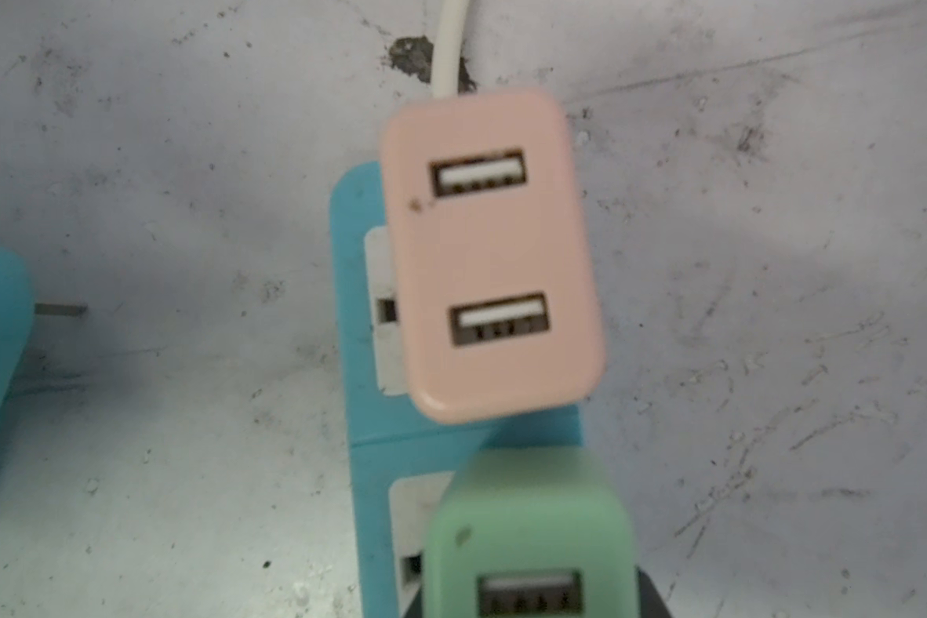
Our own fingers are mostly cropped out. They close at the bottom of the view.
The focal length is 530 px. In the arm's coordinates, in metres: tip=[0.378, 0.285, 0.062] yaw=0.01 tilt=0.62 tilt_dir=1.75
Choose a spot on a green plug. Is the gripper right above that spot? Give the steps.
Green plug: at (532, 589)
Spot straight below the gripper: (525, 600)
Offset right in the image ≈ 0.004 m
Offset up in the image ≈ 0.014 m
Image right, in the arm's axes = (cos(yaw), sin(yaw)) = (cos(0.01), sin(0.01)) = (1.000, 0.010)
Image up, in the arm's axes = (-sin(yaw), cos(yaw)) = (-0.010, 1.000)
Move = offset right · image right + offset up · image up = 0.004 · (1.000, 0.010) + 0.014 · (-0.010, 1.000) = (0.004, 0.014) m
New position = tip + move = (0.378, 0.285) + (0.004, 0.014) = (0.382, 0.299) m
Distance to move = √(0.004² + 0.014²) = 0.015 m
Lined up (within 0.02 m)? 0.015 < 0.02, so yes
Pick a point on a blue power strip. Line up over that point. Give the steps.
Blue power strip: at (401, 445)
Spot straight below the gripper: (525, 600)
Offset right in the image ≈ -0.028 m
Offset up in the image ≈ 0.024 m
Image right, in the arm's axes = (cos(yaw), sin(yaw)) = (cos(0.01), sin(0.01)) = (1.000, 0.010)
Image up, in the arm's axes = (-sin(yaw), cos(yaw)) = (-0.010, 1.000)
Move = offset right · image right + offset up · image up = -0.028 · (1.000, 0.010) + 0.024 · (-0.010, 1.000) = (-0.028, 0.024) m
New position = tip + move = (0.378, 0.285) + (-0.028, 0.024) = (0.350, 0.309) m
Distance to move = √((-0.028)² + 0.024²) = 0.037 m
Lined up already (within 0.02 m)? 0.037 ≥ 0.02, so no
